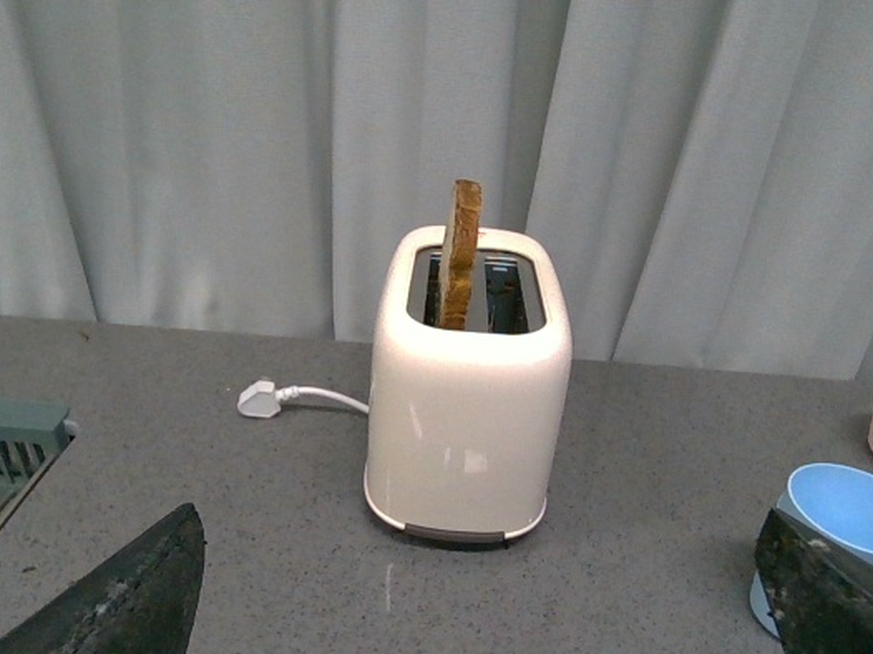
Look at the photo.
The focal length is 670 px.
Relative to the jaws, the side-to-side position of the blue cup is 27.8 cm to the right.
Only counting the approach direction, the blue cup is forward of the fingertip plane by 25.6 cm.
